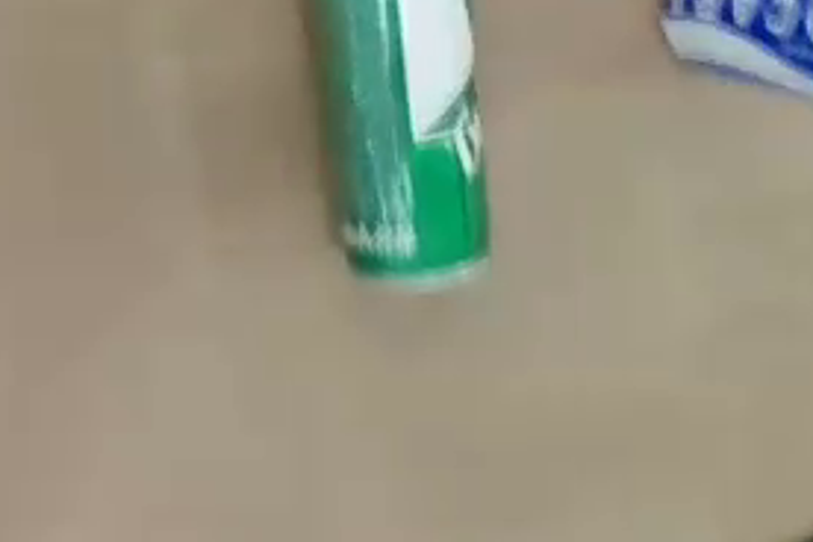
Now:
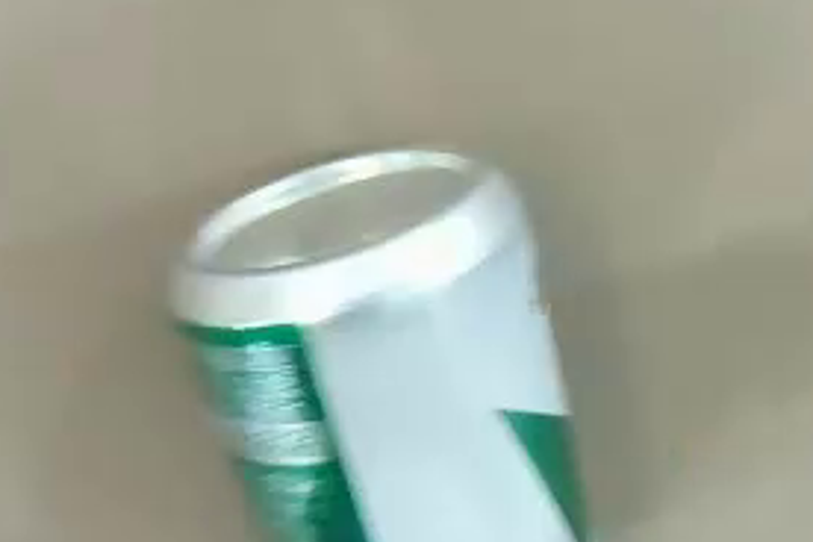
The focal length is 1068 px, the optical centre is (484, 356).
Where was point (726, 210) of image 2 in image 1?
out of view
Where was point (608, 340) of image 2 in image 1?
out of view
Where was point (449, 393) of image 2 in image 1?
out of view
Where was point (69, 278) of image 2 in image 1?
out of view
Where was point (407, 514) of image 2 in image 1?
out of view
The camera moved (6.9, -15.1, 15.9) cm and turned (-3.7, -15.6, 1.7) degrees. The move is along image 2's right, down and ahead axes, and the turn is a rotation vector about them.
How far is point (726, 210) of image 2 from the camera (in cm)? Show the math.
In image 1: out of view, so can't triangulate
Estimated depth ≈ 18.8 cm
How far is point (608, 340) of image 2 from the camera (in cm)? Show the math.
In image 1: out of view, so can't triangulate
Estimated depth ≈ 19.3 cm
